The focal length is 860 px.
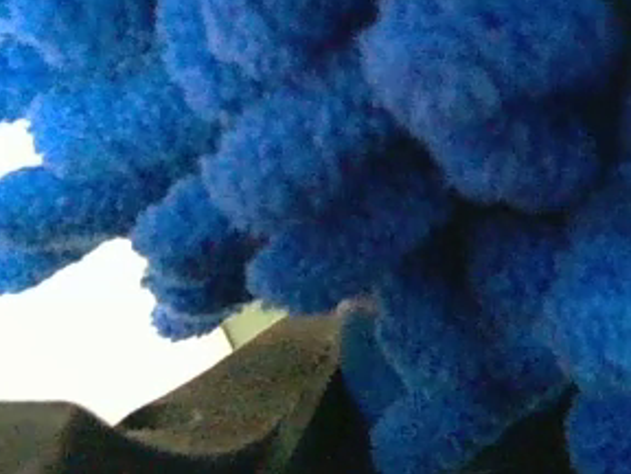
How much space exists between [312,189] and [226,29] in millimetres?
13

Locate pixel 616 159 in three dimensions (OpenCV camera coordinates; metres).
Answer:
(0.021, -0.005, 0.057)

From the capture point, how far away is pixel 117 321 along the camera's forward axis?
9.42 inches

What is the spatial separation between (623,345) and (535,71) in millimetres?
19

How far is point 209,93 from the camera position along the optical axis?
6.3 cm

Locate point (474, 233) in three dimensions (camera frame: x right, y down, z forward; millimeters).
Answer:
(12, 0, 64)

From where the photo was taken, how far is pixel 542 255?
0.061 metres

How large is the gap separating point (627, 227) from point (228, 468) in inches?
1.20

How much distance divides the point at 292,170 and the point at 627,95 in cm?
2.4

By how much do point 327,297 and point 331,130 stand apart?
0.013 meters

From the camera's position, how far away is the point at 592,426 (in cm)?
6.3

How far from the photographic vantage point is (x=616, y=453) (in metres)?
0.061

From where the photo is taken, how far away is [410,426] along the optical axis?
3.04 inches

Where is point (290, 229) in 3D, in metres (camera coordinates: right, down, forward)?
(-0.002, -0.001, 0.066)

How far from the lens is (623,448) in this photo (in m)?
0.061

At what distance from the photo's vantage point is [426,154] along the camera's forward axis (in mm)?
63

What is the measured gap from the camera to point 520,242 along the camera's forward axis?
0.203 ft
